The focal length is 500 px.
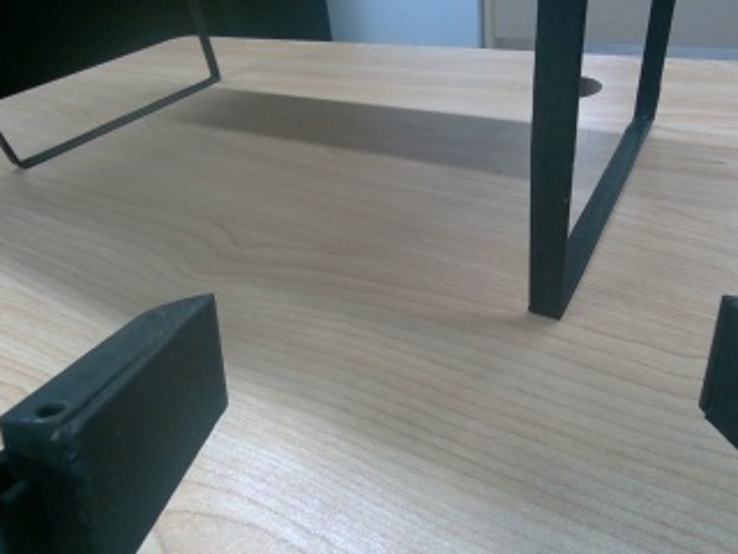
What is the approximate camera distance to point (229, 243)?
0.282 metres

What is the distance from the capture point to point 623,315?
0.198 meters

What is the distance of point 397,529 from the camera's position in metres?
0.145

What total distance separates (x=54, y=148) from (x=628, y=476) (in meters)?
0.460

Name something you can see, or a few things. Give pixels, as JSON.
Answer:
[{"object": "shelf leg", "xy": [556, 162]}]

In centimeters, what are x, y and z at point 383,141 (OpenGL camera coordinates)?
(1.1, 9.7, -36.2)

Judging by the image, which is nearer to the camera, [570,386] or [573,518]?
[573,518]

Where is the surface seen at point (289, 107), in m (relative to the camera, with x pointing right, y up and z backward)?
(-0.068, 0.147, -0.443)

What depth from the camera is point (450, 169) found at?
0.316 metres

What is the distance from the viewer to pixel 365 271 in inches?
9.71

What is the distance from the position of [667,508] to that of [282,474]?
0.118 metres

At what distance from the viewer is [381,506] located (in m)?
0.151

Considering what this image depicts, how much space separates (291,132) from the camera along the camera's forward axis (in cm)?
39.8

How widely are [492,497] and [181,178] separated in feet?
0.974

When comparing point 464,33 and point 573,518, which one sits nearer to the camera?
point 573,518

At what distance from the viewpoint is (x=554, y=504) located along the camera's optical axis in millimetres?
143

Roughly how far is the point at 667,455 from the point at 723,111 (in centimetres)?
29.7

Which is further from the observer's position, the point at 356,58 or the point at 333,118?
the point at 356,58
